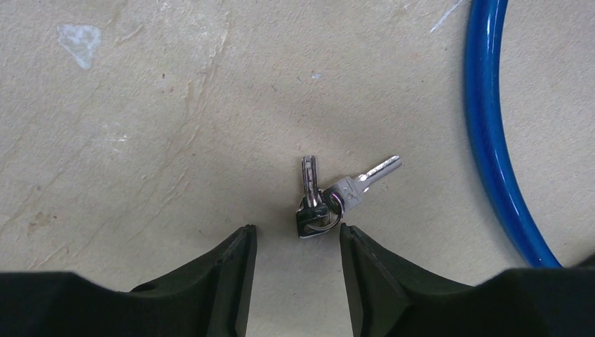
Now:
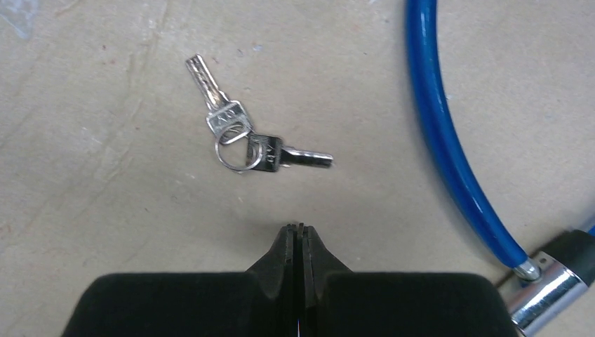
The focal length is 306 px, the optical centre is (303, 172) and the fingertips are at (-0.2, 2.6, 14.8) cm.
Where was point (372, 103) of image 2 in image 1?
[426, 129]
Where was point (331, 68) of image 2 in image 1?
[388, 96]
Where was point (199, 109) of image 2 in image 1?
[256, 135]
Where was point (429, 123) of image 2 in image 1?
[483, 151]
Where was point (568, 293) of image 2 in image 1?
out of view
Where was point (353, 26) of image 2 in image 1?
[413, 54]
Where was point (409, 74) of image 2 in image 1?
[465, 101]
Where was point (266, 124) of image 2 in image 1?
[322, 150]
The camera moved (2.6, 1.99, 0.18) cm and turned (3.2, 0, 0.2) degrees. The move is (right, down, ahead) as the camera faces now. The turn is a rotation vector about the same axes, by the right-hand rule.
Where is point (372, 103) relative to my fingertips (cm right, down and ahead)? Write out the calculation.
In image 1: (426, 129)
Lens distortion: small
Corrected for the turn = (426, 129) rotated by (-3.2, 0, -0.2) degrees = (425, 146)
Shift in x = 425 - 372 = 53 px
Pixels from centre = 425 - 303 = 122 px
Depth = (focal length * move right - pixels from centre * move ahead) / shift = (306 * 2.6 - 122 * 0.18) / 53 = (795.6 - 21.96) / 53 = 773.64 / 53 = 14.6 cm
Right of the camera = (x - centre x) * depth / focal length = (372 - 303) * 14.6 / 306 = 3.3 cm
Down from the camera = (y - centre y) * depth / focal length = (103 - 172) * 14.6 / 306 = -3.3 cm
Offset = (right, down, depth) - fingertips = (3.3, -3.3, 14.6) - (-0.2, 2.6, 14.8) = (3.5, -5.9, -0.2) cm
Between the fingers? no
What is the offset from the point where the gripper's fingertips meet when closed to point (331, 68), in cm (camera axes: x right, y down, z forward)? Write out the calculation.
In image 1: (388, 96)
Lens distortion: small
Corrected for the turn = (388, 96) rotated by (-3.2, 0, -0.2) degrees = (387, 114)
Shift in x = 387 - 331 = 56 px
Pixels from centre = 387 - 303 = 84 px
Depth = (focal length * move right - pixels from centre * move ahead) / shift = (306 * 2.6 - 84 * 0.18) / 56 = (795.6 - 15.12) / 56 = 780.48 / 56 = 13.9 cm
Right of the camera = (x - centre x) * depth / focal length = (331 - 303) * 13.9 / 306 = 1.3 cm
Down from the camera = (y - centre y) * depth / focal length = (68 - 172) * 13.9 / 306 = -4.7 cm
Offset = (right, down, depth) - fingertips = (1.3, -4.7, 13.9) - (-0.2, 2.6, 14.8) = (1.5, -7.3, -0.9) cm
Between the fingers? no
